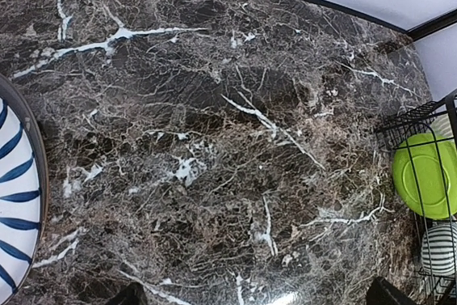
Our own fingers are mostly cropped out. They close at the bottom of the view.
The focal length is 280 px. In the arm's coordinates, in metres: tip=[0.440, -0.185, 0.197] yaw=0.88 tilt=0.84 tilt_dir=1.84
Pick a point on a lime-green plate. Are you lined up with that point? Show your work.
Lime-green plate: at (433, 207)
Where the gripper would land, going straight down: (155, 248)
Gap right in the picture: about 0.399 m
Gap up in the picture: about 0.026 m
Picture right, in the arm's axes = (cos(yaw), sin(yaw)) = (cos(0.88), sin(0.88)) = (0.637, 0.771)
Picture up, in the arm's axes = (-sin(yaw), cos(yaw)) = (-0.771, 0.637)
Move = gap right * picture right + gap up * picture up = 0.399 * (0.637, 0.771) + 0.026 * (-0.771, 0.637) = (0.234, 0.324) m
Target = tip + move = (0.440, -0.185) + (0.234, 0.324) = (0.674, 0.139) m
Length of the move = sqrt(0.234^2 + 0.324^2) = 0.400 m
Lined up (within 0.02 m)? 0.400 >= 0.02, so no
